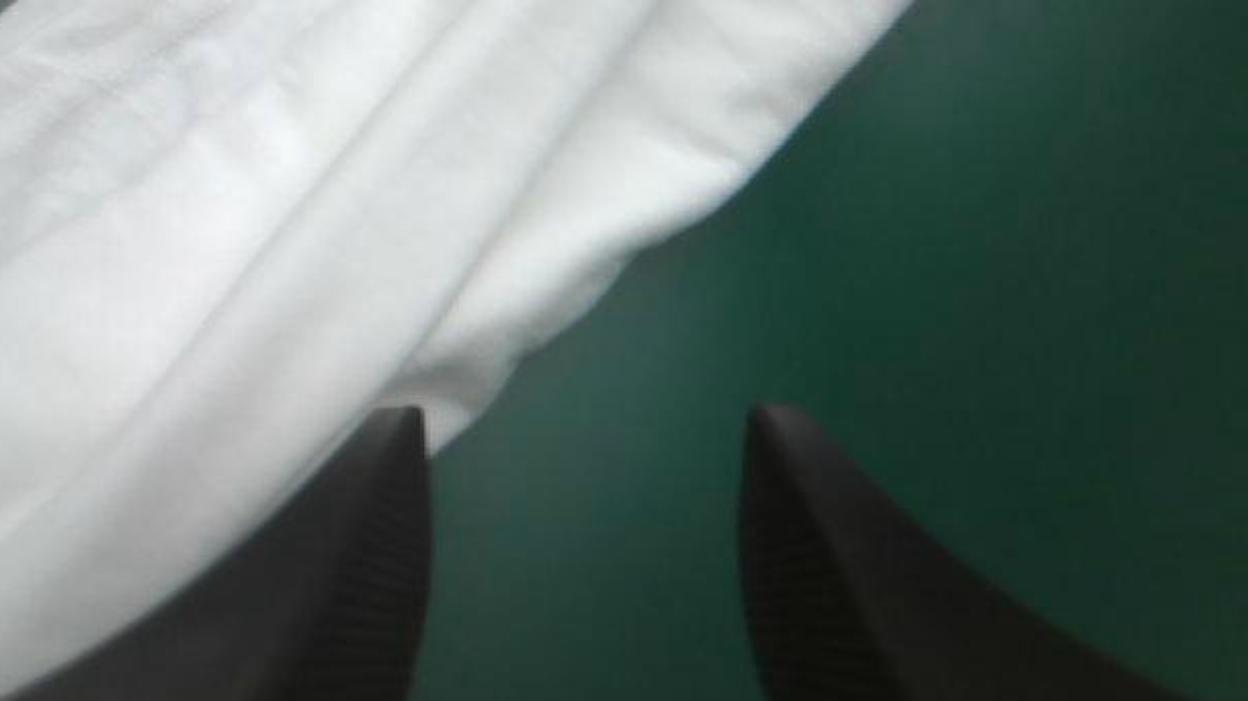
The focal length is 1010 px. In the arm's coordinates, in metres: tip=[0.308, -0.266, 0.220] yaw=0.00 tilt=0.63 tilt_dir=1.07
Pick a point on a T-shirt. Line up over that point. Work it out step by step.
T-shirt: at (349, 101)
Where the gripper would land: (406, 442)
Offset right in the picture ≈ -0.016 m
Offset up in the picture ≈ 0.083 m
Picture right, in the arm's axes = (cos(yaw), sin(yaw)) = (cos(0.00), sin(0.00)) = (1.000, 0.000)
Picture up, in the arm's axes = (-sin(yaw), cos(yaw)) = (0.000, 1.000)
Move = offset right × picture right + offset up × picture up = -0.016 × (1.000, 0.000) + 0.083 × (0.000, 1.000) = (-0.016, 0.083) m
Goal = tip + move = (0.308, -0.266) + (-0.016, 0.083) = (0.292, -0.183) m
Length of the move = √((-0.016)² + 0.083²) = 0.085 m
Lined up to begin with (within 0.02 m)? 0.085 ≥ 0.02, so no
